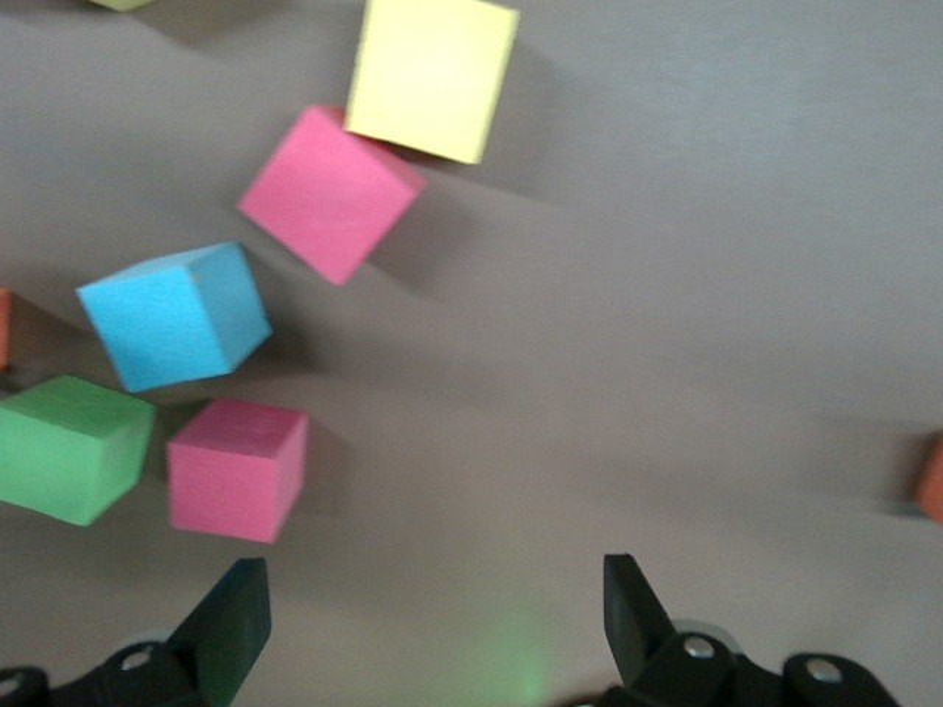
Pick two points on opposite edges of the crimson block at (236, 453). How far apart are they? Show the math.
True size ≈ 8.0 cm
Opposite edges: (224, 535), (245, 403)
Size in pixels = √((245 − 224)² + (535 − 403)²) = 134 px
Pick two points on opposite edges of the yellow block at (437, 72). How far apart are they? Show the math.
True size ≈ 6.1 cm
Opposite edges: (359, 51), (500, 89)
Size in pixels = √((500 − 359)² + (89 − 51)²) = 146 px
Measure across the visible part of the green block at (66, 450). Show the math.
True size ≈ 8.0 cm
Opposite edges: (46, 513), (88, 382)
Size in pixels = √((88 − 46)² + (513 − 382)²) = 138 px
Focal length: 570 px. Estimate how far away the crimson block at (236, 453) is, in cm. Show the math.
Depth = focal length × true size ÷ size in pixels = 570 × 8.0 ÷ 134 = 34.0 cm
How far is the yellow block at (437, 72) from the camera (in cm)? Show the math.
Depth = focal length × true size ÷ size in pixels = 570 × 6.1 ÷ 146 = 23.8 cm
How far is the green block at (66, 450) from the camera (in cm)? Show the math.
Depth = focal length × true size ÷ size in pixels = 570 × 8.0 ÷ 138 = 33.0 cm
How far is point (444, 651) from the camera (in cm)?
44.1
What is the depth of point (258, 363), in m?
0.356
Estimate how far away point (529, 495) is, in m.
0.388
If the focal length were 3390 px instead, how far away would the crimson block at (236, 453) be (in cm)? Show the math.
Depth = focal length × true size ÷ size in pixels = 3390 × 8.0 ÷ 134 = 202.4 cm
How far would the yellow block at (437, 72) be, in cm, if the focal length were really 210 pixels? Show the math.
Depth = focal length × true size ÷ size in pixels = 210 × 6.1 ÷ 146 = 8.8 cm
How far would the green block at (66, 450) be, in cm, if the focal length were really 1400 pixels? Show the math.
Depth = focal length × true size ÷ size in pixels = 1400 × 8.0 ÷ 138 = 81.2 cm
